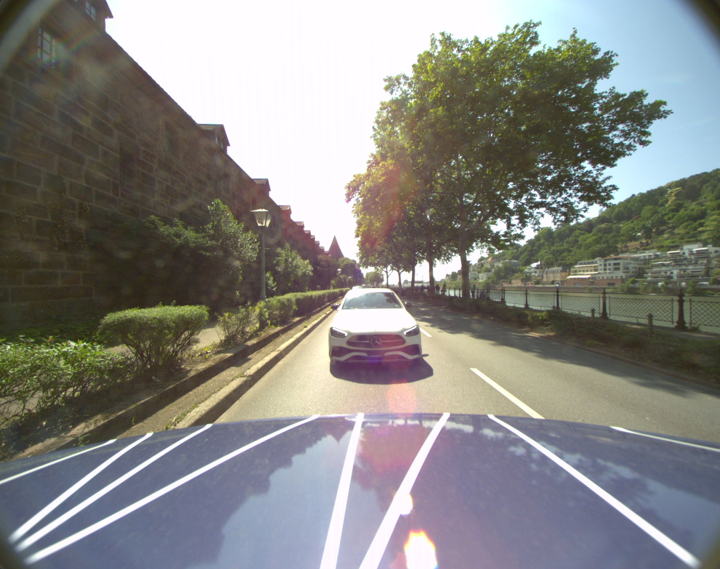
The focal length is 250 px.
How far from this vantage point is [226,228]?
37.4 ft

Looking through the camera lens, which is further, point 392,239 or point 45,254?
point 392,239

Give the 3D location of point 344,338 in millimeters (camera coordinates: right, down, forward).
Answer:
(-300, 917, 4557)

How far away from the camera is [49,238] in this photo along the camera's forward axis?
6272 millimetres

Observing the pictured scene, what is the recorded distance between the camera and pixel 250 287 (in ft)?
59.0

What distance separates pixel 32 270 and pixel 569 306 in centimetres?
1901

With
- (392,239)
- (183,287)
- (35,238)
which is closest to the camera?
(35,238)

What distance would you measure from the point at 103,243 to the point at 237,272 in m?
5.19

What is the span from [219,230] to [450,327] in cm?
1030

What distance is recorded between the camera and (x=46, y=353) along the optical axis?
16.4 ft

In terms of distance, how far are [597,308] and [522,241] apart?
1736cm

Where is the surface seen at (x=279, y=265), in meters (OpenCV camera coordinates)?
(-6.30, -1.64, 19.35)

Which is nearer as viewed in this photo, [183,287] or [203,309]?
[183,287]

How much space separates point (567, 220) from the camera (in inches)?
684

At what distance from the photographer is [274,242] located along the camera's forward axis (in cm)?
2302

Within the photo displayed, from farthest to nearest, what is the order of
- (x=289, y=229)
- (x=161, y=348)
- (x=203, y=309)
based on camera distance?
(x=289, y=229) > (x=203, y=309) > (x=161, y=348)

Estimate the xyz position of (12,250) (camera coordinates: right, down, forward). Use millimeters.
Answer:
(-7767, -823, 5626)

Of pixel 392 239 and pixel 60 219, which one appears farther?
pixel 392 239

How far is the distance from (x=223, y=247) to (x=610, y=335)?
511 inches

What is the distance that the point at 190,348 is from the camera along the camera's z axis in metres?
3.64

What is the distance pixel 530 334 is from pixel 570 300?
580 cm

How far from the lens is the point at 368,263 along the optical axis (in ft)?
254

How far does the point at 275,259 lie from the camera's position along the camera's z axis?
70.1ft
